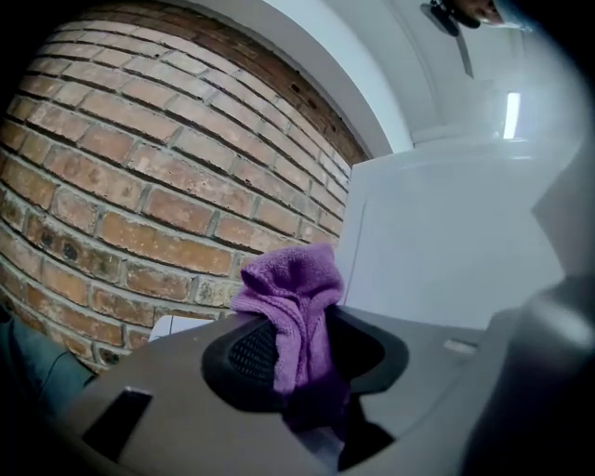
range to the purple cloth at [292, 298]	8.4 cm
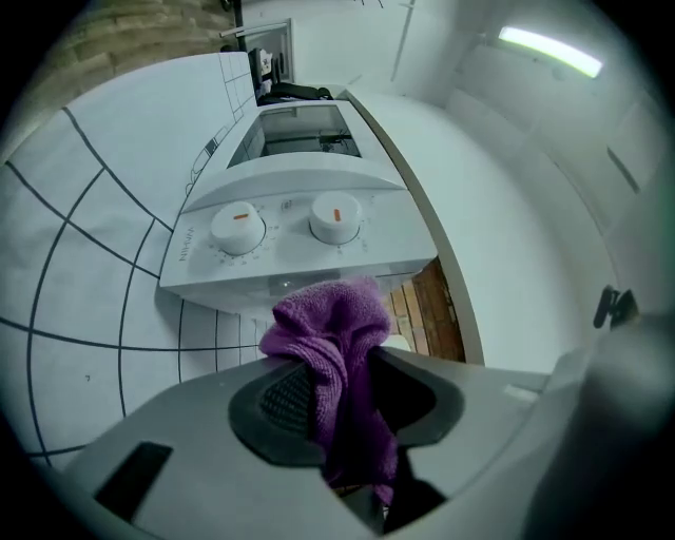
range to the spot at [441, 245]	62.3 cm
